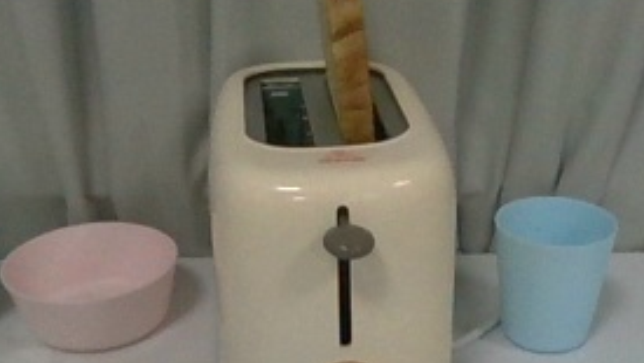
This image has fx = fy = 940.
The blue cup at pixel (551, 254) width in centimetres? 6.4
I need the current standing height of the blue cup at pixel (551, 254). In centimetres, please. 8.2
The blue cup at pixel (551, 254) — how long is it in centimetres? 10.5
